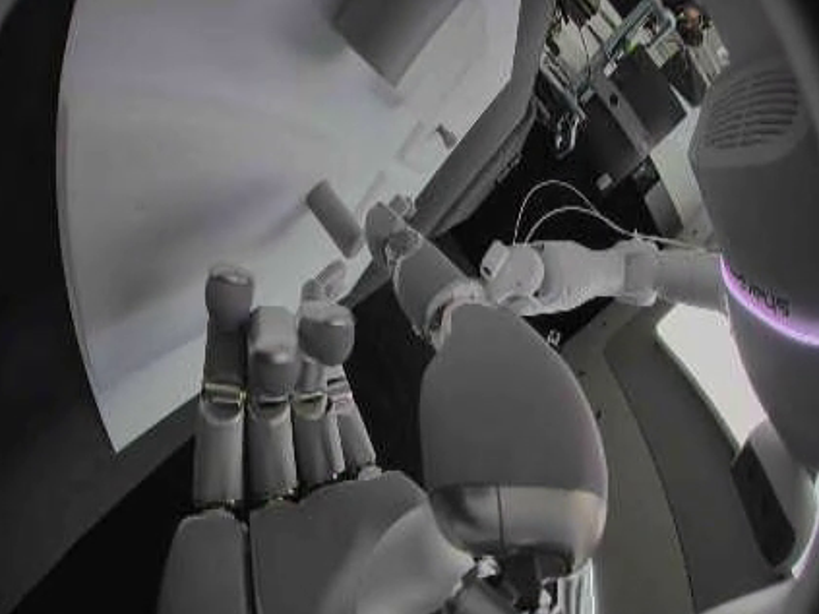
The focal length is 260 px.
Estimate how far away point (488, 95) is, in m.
0.258
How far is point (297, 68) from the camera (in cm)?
8.0
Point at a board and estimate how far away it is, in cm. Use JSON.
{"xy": [179, 150], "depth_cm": 6.0}
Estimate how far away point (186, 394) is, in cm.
18.8
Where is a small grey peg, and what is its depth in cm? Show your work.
Pixel: (333, 215)
Edge pixels: (314, 188), (358, 249)
Apparent size = √((358 - 314)² + (249 - 188)²) = 75 px
True size ≈ 3.9 cm
Depth = focal length · true size / apparent size = 260 · 3.9 / 75 = 13.5 cm
